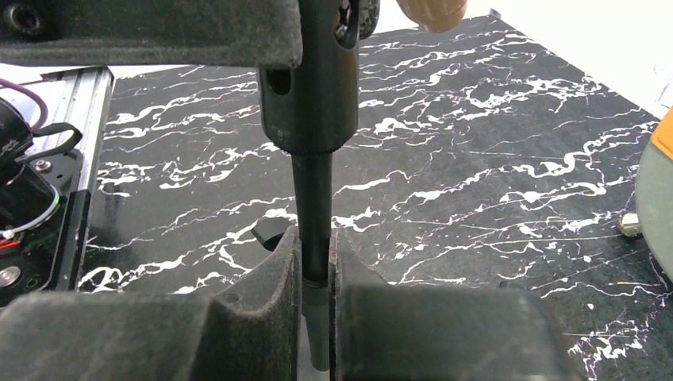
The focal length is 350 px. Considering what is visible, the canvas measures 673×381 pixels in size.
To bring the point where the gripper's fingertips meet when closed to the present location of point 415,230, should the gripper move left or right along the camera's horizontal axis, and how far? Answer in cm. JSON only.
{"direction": "right", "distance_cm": 8.5}

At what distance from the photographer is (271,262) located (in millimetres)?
102

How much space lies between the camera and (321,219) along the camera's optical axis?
0.118 m

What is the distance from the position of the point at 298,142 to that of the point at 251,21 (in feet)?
0.096

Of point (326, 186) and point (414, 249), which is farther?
point (414, 249)

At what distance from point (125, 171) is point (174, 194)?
7.9cm

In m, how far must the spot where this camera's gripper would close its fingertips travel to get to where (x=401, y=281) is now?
0.176

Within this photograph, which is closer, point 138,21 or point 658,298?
point 138,21

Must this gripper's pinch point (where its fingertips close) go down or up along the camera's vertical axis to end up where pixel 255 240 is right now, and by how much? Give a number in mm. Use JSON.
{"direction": "down", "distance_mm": 28}

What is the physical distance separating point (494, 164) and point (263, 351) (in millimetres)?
389

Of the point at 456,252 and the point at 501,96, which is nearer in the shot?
the point at 456,252

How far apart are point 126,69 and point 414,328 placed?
667mm

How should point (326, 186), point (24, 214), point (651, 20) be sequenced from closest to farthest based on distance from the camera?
point (326, 186) < point (24, 214) < point (651, 20)

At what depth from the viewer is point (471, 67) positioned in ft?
1.786

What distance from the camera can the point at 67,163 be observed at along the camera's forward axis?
1.323 ft

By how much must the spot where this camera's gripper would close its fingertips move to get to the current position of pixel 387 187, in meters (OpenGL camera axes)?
(0.063, 0.024, -0.227)

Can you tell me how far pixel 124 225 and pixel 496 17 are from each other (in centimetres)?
73.0

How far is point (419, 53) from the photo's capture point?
575 mm

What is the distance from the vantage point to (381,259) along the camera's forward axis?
0.316 m

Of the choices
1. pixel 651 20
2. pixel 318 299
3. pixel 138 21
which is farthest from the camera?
pixel 651 20

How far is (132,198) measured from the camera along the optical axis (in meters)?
0.371

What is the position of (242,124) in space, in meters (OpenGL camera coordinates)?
(-0.125, 0.092, -0.454)

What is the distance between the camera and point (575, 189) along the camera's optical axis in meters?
0.371

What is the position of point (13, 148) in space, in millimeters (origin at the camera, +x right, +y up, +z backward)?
(-270, 38, -285)

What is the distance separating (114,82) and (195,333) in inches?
24.27

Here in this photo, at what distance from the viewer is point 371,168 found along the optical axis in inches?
15.56

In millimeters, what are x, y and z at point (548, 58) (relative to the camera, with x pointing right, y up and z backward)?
(348, 224, -563)
